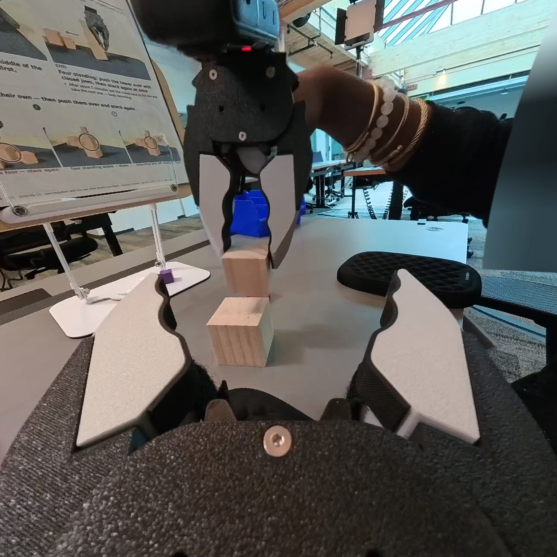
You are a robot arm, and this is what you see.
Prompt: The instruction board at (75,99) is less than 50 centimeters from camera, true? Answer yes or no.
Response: yes

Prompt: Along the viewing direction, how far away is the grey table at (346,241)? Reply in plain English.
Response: About 55.3 centimeters.

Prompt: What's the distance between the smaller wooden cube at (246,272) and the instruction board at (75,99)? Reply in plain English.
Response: 35.4 centimeters

